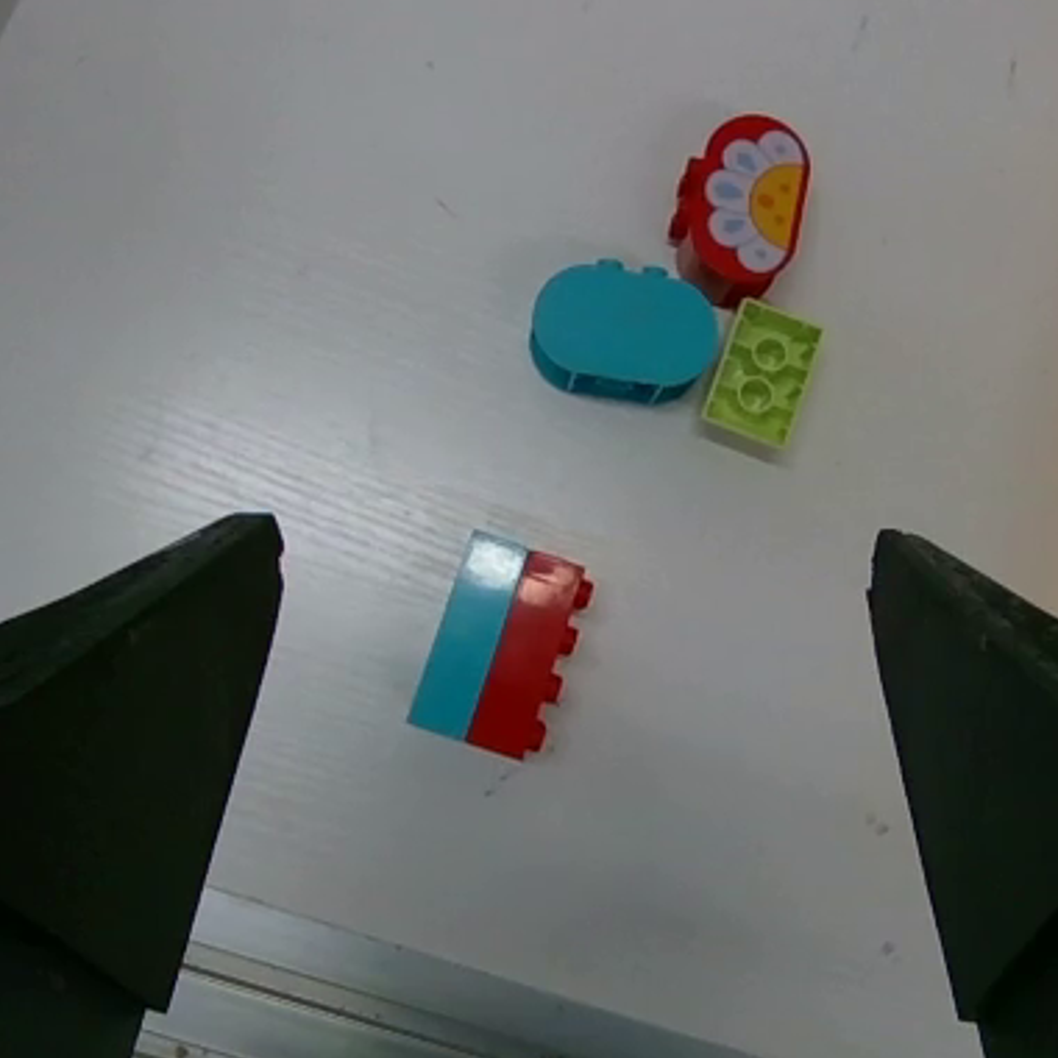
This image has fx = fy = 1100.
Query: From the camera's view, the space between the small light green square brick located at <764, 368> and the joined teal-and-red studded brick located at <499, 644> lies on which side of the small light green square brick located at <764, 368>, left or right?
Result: left
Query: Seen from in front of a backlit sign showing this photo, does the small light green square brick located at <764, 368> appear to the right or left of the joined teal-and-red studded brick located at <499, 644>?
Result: right
